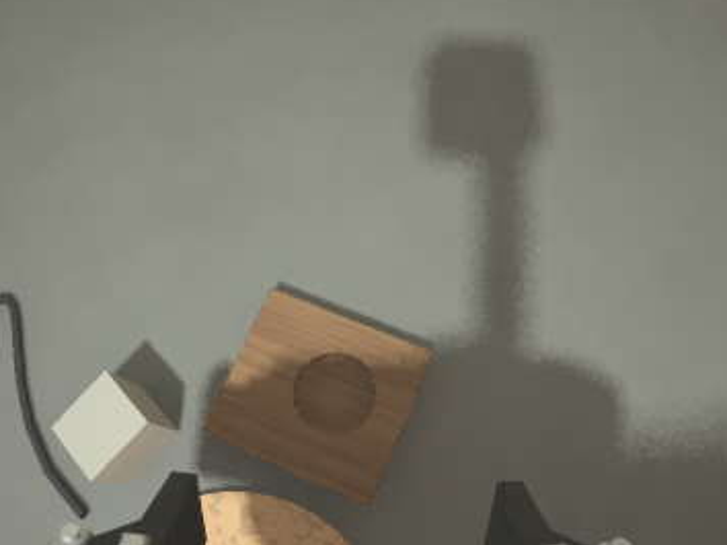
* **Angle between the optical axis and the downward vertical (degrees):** 22 deg
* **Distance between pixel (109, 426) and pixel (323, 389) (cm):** 8 cm
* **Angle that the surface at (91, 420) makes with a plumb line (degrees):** 90 deg
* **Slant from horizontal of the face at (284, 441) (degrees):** 0 deg
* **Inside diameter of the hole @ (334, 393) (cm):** 3 cm
